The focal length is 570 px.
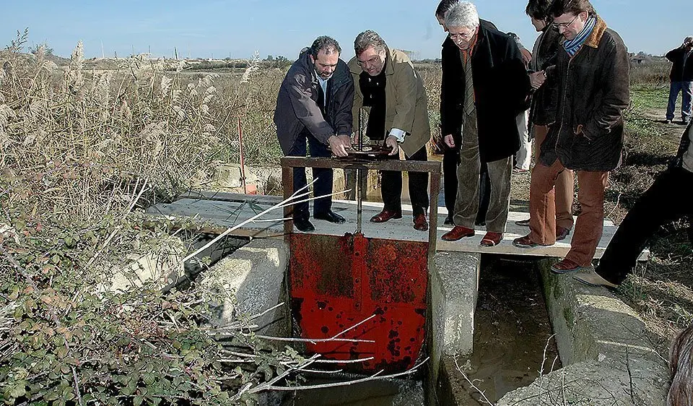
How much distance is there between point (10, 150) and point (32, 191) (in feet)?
3.18

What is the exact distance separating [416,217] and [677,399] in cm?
301

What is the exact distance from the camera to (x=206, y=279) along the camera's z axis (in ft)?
12.9

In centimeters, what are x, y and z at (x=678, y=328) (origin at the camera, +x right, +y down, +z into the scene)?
(195, 73, 335)

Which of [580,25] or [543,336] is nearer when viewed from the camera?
[580,25]

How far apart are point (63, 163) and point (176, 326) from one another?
36.9 inches

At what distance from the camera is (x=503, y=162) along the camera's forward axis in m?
3.96

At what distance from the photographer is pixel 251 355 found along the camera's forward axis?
93.9 inches

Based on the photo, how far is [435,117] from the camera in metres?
12.5

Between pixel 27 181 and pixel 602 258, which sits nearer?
pixel 27 181

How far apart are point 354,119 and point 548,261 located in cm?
197

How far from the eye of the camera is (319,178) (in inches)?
181

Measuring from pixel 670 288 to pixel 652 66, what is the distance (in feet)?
95.4

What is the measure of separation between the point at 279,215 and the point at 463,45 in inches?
83.2

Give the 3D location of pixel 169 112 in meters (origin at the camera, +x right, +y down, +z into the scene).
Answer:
(-1.50, -0.77, 4.84)

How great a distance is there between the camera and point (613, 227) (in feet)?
15.6

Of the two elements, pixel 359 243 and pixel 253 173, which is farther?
pixel 253 173

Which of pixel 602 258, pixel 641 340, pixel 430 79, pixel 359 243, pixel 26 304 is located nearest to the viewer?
pixel 26 304

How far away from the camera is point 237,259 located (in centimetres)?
401

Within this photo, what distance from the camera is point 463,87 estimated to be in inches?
156

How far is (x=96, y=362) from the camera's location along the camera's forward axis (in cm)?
212

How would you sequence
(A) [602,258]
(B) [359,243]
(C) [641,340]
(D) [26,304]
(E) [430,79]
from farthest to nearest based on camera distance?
(E) [430,79], (B) [359,243], (A) [602,258], (C) [641,340], (D) [26,304]

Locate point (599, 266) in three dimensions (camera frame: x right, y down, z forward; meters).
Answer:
(1.54, 0.39, 3.49)
